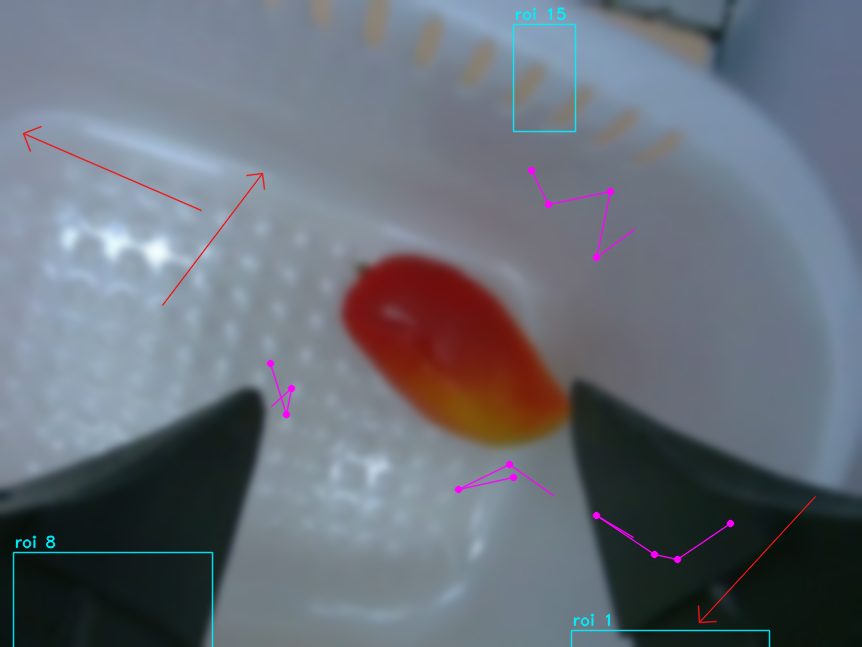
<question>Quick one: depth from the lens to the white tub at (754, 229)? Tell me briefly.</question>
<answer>13.8 centimeters or so.</answer>
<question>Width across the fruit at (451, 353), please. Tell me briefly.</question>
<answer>The fruit at (451, 353): about 5.8 centimeters.</answer>
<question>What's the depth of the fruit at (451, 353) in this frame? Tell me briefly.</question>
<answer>About 22.0 centimeters from the camera.</answer>
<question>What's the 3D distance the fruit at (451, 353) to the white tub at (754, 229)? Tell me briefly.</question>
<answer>About 11.9 centimeters, straight-line.</answer>
